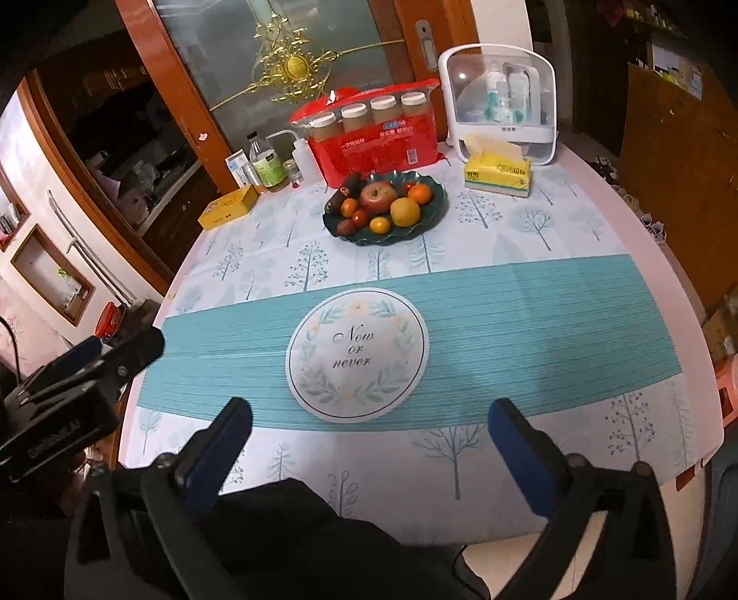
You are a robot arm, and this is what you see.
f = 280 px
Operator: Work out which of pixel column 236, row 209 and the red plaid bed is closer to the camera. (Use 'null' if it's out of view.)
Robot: null
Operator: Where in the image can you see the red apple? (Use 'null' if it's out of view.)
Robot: column 378, row 198
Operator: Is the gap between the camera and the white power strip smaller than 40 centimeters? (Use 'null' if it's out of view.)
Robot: null
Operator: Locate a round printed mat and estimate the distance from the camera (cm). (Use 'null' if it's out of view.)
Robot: column 356, row 353, 37.5 centimeters
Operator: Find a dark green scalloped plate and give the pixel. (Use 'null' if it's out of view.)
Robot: column 436, row 203
